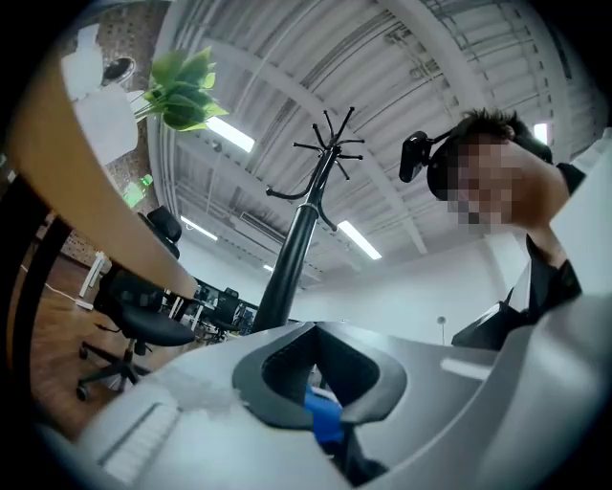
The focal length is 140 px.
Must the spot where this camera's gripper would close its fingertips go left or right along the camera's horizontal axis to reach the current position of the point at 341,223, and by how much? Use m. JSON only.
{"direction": "right", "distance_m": 0.465}

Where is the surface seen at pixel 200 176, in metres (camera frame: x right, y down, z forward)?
(-2.593, -1.712, 2.621)

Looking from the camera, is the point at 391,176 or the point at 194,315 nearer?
the point at 391,176

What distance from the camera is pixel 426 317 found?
7.344 ft

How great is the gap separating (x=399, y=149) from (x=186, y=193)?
15.303ft

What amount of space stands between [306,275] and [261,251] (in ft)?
5.97

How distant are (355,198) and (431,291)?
2.43m

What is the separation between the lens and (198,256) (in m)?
4.11

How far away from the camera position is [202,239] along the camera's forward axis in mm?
4178

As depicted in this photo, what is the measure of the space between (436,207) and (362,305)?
2812 millimetres

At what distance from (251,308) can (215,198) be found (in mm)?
3773

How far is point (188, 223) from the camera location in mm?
3236

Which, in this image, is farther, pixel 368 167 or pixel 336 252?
pixel 336 252

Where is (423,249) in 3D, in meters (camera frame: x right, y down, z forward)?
(2.369, -0.025, 2.642)

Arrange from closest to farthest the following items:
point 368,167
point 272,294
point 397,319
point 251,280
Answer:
point 272,294
point 368,167
point 397,319
point 251,280

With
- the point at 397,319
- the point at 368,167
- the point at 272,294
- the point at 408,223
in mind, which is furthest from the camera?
the point at 397,319

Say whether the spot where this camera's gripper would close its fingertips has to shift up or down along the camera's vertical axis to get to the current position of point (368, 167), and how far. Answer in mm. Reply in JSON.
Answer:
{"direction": "up", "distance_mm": 1190}

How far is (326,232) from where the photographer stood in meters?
3.38

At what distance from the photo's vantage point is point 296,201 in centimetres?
283.9

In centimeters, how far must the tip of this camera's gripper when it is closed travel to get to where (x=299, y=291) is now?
605.7

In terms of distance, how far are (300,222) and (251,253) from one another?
5.18 m

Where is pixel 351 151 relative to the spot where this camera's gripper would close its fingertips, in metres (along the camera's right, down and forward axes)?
(0.494, -1.327, 1.499)

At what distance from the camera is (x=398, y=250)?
11.211ft

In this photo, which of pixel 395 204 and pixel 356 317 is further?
pixel 356 317

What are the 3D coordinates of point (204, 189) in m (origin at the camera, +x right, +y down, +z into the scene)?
(-2.710, -1.517, 2.953)

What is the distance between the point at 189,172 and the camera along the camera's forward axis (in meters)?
2.55

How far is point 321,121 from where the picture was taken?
4.496 feet
